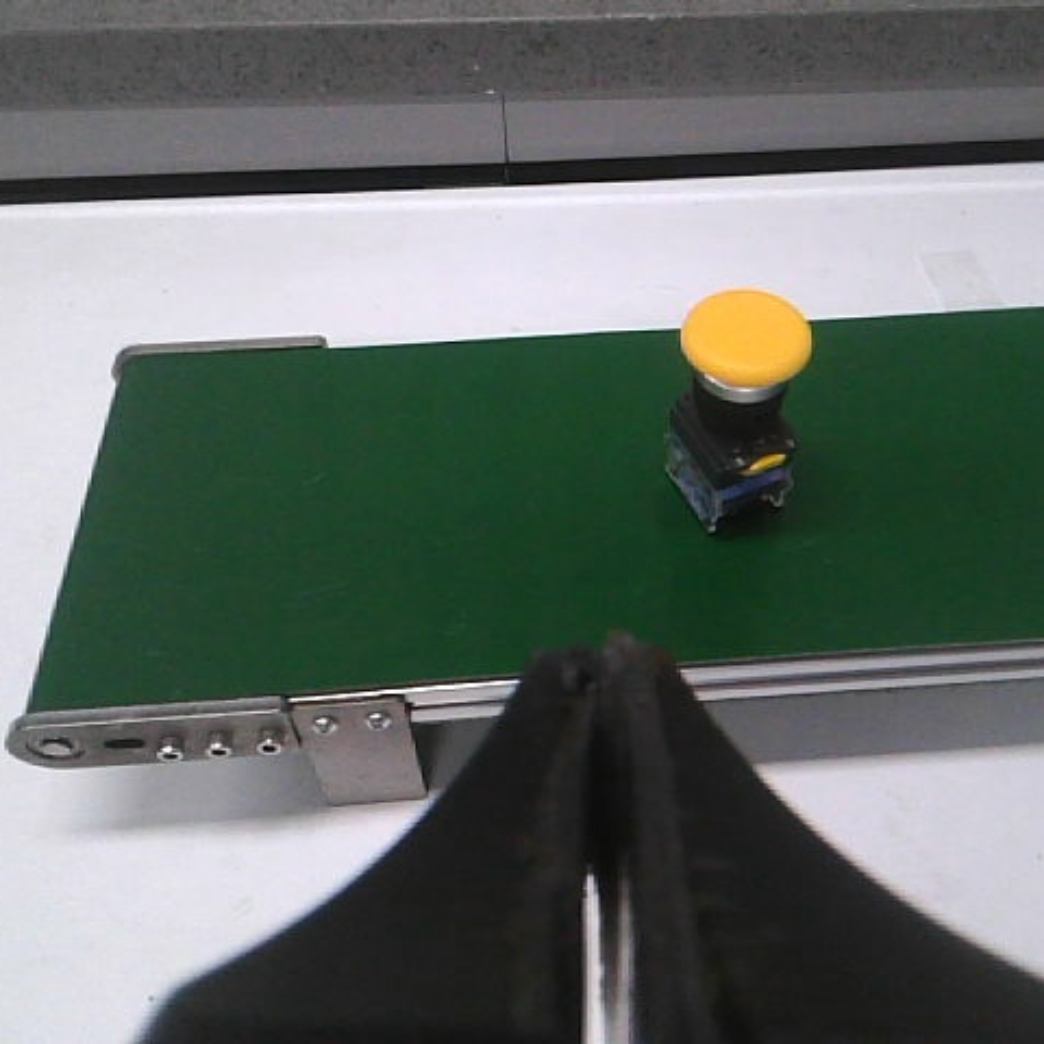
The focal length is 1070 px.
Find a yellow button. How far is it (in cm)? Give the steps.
Pixel: (747, 338)
Edges: (681, 338), (810, 338)
Size in pixels = 810 - 681 = 129 px
Actual size ~ 3.8 cm
Depth = focal length * actual size / size in pixels = 1070 * 3.8 / 129 = 31.5 cm
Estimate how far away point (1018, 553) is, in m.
0.358
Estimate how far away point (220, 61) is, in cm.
54.3
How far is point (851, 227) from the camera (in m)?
0.576
